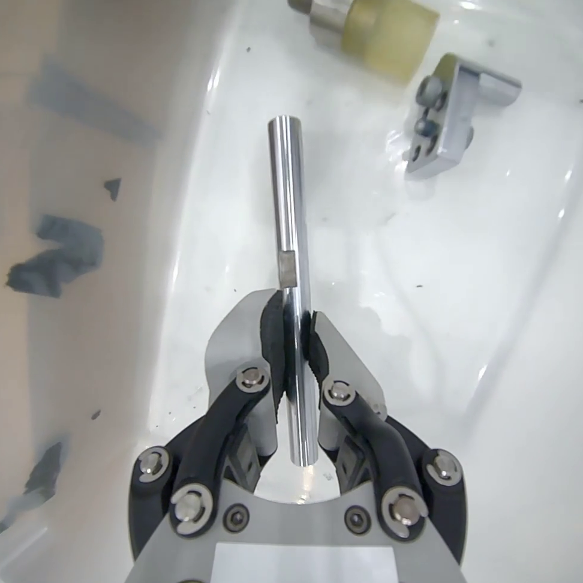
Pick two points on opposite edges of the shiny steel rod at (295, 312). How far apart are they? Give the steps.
Actual size ≈ 14.8 cm
Edge pixels: (283, 115), (305, 466)
Size in pixels = √((305 - 283)² + (466 - 115)²) = 352 px
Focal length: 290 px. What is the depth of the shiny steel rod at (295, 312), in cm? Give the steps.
Distance from the camera = focal length · actual size / size in pixels = 290 · 14.8 / 352 = 12.2 cm
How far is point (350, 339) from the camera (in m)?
0.146
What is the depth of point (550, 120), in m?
0.111
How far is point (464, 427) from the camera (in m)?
0.144
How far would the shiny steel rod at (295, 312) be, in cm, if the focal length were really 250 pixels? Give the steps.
Distance from the camera = focal length · actual size / size in pixels = 250 · 14.8 / 352 = 10.5 cm
